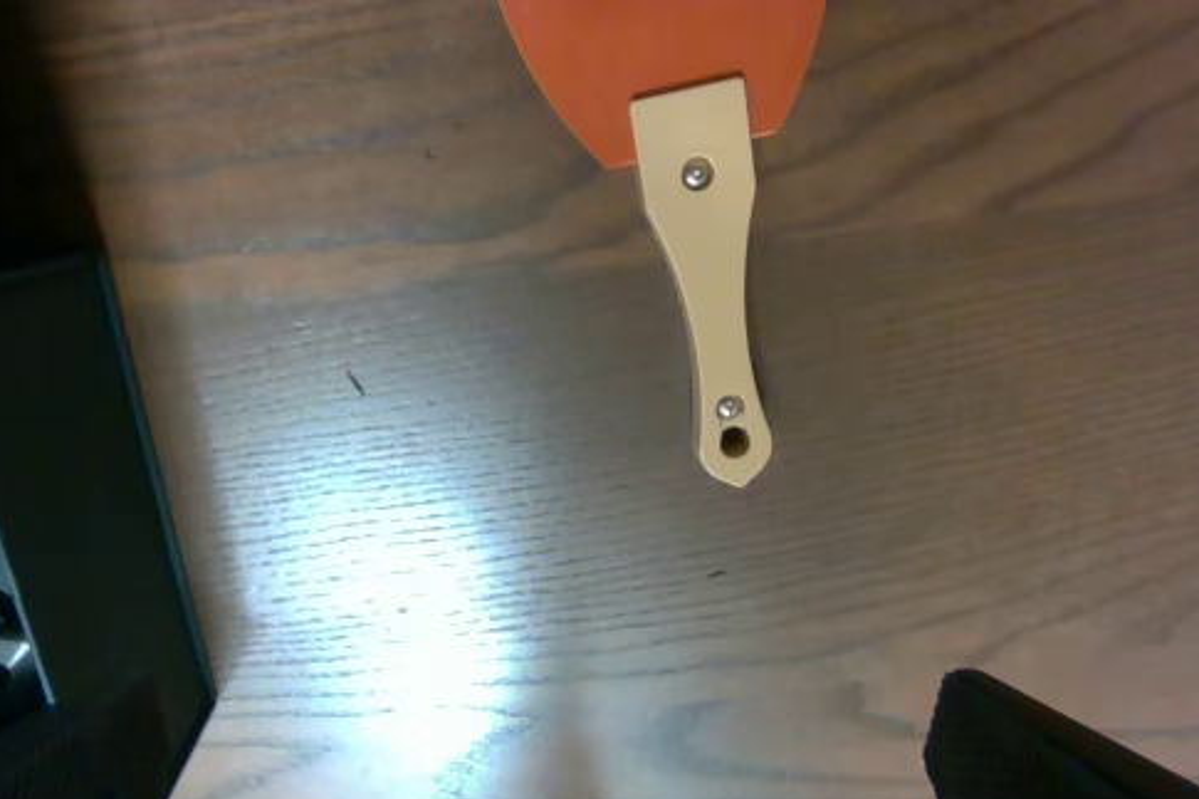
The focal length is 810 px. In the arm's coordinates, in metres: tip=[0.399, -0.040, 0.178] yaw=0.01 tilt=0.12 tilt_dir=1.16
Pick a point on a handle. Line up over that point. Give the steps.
Handle: pixel (688, 122)
Going straight down, the gripper lands at: (518, 368)
Error right in the picture: about 0.049 m
Error up in the picture: about 0.078 m
Picture right, in the arm's axes = (cos(yaw), sin(yaw)) = (cos(0.01), sin(0.01)) = (1.000, 0.010)
Picture up, in the arm's axes = (-sin(yaw), cos(yaw)) = (-0.010, 1.000)
Move = error right * picture right + error up * picture up = 0.049 * (1.000, 0.010) + 0.078 * (-0.010, 1.000) = (0.048, 0.078) m
Goal = tip + move = (0.399, -0.040) + (0.048, 0.078) = (0.447, 0.038) m
Distance to move = sqrt(0.048^2 + 0.078^2) = 0.092 m
Lined up to begin with (within 0.02 m)? 0.092 >= 0.02, so no
